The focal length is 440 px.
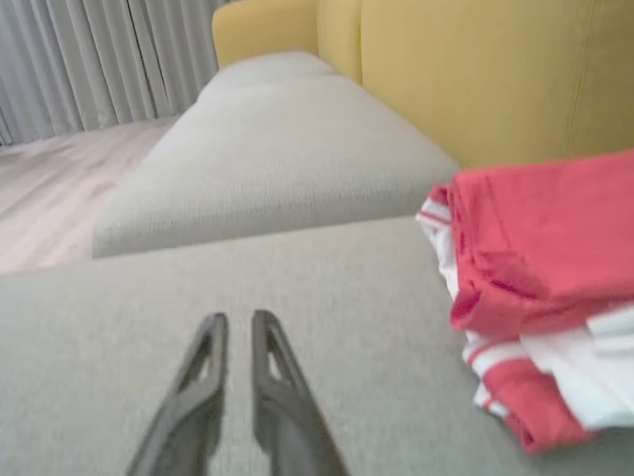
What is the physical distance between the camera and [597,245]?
22.6 centimetres

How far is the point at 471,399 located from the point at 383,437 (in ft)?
0.151

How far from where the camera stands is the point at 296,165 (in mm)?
646

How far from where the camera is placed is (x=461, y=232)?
276 millimetres

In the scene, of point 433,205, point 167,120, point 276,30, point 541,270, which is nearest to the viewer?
point 541,270

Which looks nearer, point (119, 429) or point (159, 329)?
point (119, 429)

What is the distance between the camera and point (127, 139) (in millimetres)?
2875

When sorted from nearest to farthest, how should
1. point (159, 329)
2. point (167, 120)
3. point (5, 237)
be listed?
point (159, 329)
point (5, 237)
point (167, 120)

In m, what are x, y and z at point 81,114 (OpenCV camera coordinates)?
(-1.931, -1.030, 3.427)

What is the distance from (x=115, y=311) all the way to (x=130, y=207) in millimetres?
356

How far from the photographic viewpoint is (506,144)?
62.5 cm

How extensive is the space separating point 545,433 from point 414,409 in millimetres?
50

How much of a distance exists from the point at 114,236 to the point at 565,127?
1.844 ft

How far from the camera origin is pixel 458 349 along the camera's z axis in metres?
0.235

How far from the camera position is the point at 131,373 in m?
0.227

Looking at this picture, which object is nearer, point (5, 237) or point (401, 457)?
point (401, 457)

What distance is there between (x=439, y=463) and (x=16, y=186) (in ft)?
8.631

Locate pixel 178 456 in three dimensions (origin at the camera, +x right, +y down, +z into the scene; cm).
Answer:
(-2.1, 3.3, 6.1)

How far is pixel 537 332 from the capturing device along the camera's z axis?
211mm

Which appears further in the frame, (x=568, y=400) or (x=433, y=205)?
(x=433, y=205)

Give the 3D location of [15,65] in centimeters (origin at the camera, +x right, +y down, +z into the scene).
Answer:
(-236.6, -139.1, 321.5)

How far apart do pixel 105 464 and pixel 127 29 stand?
375.4 cm

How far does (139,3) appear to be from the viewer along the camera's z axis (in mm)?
3206
